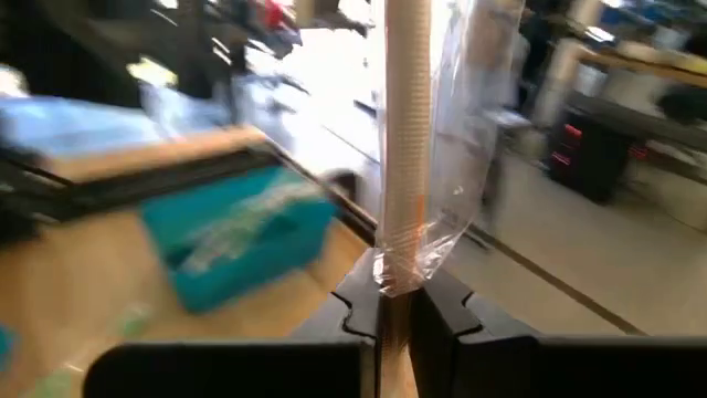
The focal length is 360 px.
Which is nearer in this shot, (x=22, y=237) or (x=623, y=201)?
(x=22, y=237)

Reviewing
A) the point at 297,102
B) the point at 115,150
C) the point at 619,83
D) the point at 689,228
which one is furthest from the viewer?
the point at 297,102

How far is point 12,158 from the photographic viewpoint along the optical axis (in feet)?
1.448

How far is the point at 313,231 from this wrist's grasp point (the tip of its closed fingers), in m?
0.293

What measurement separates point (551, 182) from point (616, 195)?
0.470 m

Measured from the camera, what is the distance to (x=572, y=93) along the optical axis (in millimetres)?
2595

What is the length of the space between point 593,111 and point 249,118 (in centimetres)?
250.5

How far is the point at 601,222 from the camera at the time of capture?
86.48 inches

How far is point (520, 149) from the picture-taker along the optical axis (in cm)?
298.8

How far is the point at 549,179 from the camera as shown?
2.612 m

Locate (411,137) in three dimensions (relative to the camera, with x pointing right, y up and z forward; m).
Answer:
(0.010, 0.012, 0.074)

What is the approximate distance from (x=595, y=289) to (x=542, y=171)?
122.7 centimetres

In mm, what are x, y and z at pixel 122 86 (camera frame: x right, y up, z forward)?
(-117, 55, 174)

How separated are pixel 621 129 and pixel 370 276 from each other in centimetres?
276.9

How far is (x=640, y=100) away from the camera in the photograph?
247.3 centimetres

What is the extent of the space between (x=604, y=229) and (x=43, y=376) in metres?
2.536

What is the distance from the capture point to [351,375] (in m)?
0.035

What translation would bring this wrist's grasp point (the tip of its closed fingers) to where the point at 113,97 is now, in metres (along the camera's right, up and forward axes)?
(-0.133, 0.068, 0.066)

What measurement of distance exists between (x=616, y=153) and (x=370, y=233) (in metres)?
2.519

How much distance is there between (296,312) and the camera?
0.363m

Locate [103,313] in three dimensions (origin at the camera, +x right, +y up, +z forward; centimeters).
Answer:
(-24.3, -10.9, 33.4)

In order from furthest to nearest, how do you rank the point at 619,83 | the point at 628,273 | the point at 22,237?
1. the point at 619,83
2. the point at 628,273
3. the point at 22,237

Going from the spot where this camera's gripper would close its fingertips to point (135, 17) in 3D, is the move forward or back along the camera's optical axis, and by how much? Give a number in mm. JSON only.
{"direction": "forward", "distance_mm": 101}

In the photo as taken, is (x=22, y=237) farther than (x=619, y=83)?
No

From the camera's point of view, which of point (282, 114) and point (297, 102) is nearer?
point (282, 114)

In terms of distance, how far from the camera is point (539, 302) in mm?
1568

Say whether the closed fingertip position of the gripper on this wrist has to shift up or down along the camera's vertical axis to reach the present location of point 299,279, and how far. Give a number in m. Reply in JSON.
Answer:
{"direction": "down", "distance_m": 0.072}
